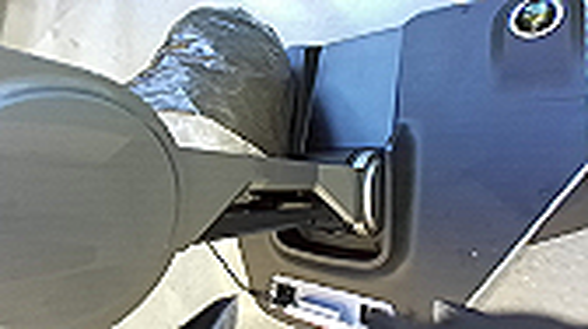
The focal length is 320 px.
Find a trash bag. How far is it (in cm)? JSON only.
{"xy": [215, 78], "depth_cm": 41.1}
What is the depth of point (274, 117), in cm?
45.6
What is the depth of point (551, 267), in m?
0.59
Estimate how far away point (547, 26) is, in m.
0.39
